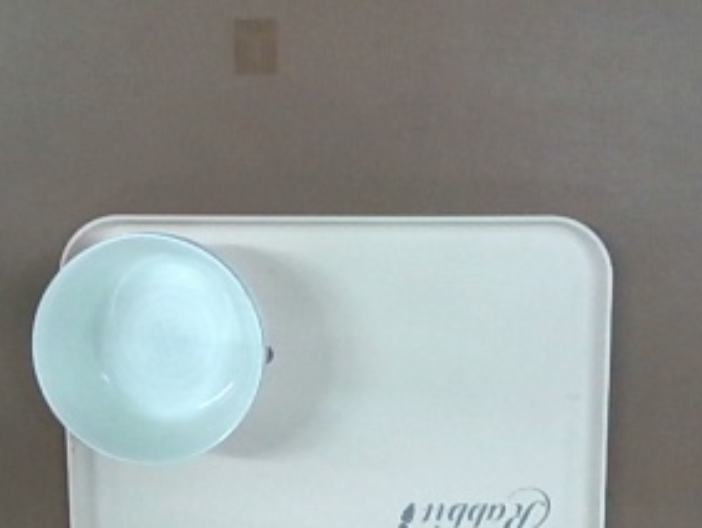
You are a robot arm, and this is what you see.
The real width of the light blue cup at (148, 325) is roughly 5 inches.
